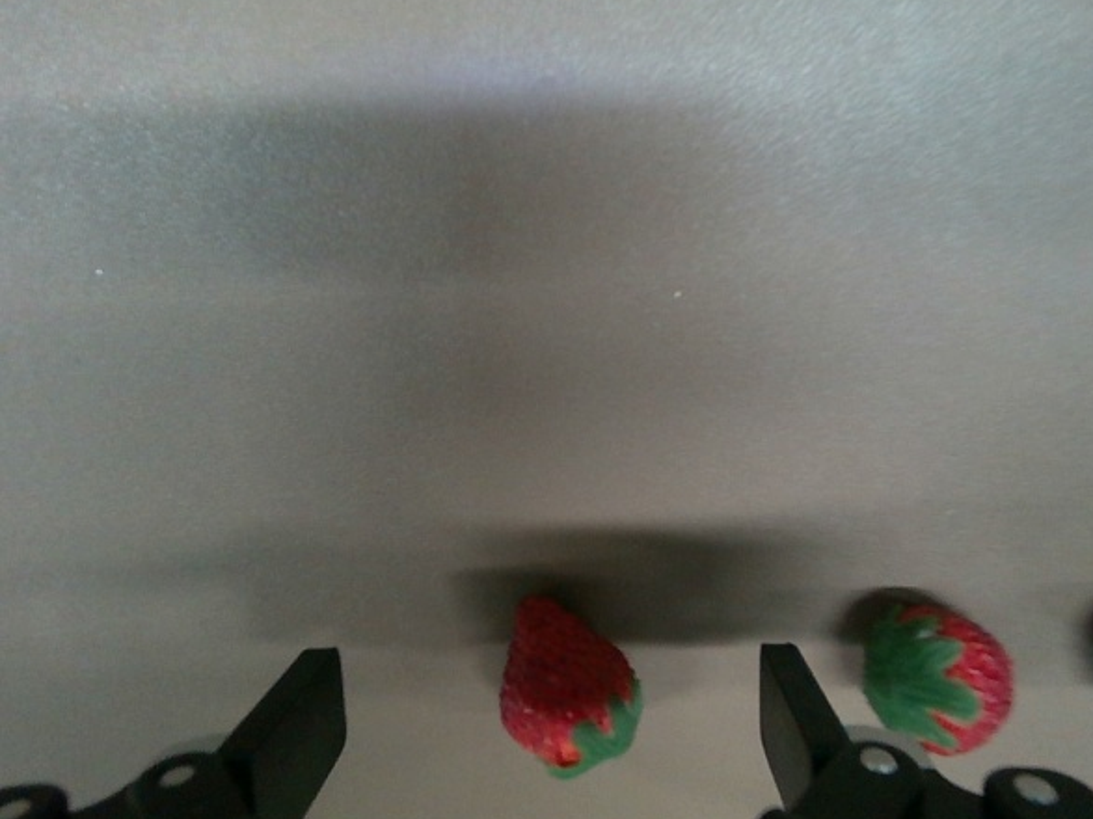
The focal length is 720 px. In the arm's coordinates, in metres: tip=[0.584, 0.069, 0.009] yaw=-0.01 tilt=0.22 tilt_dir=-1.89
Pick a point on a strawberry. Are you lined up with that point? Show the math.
Strawberry: pixel (568, 693)
Going straight down, the gripper lands at: (553, 661)
Offset right in the picture ≈ 0.005 m
Offset up in the picture ≈ 0.002 m
Picture right, in the arm's axes = (cos(yaw), sin(yaw)) = (cos(-0.01), sin(-0.01)) = (1.000, -0.010)
Picture up, in the arm's axes = (-sin(yaw), cos(yaw)) = (0.010, 1.000)
Move = offset right × picture right + offset up × picture up = 0.005 × (1.000, -0.010) + 0.002 × (0.010, 1.000) = (0.005, 0.002) m
New position = tip + move = (0.584, 0.069) + (0.005, 0.002) = (0.589, 0.071) m
Length of the move = √(0.005² + 0.002²) = 0.005 m
Lined up (within 0.02 m)? 0.005 < 0.02, so yes
